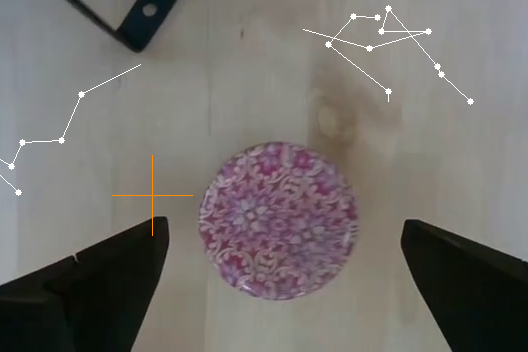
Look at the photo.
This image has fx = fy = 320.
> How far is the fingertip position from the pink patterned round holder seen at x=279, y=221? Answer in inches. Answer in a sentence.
The pink patterned round holder seen at x=279, y=221 lies roughly 0.5 inches from the fingertips.
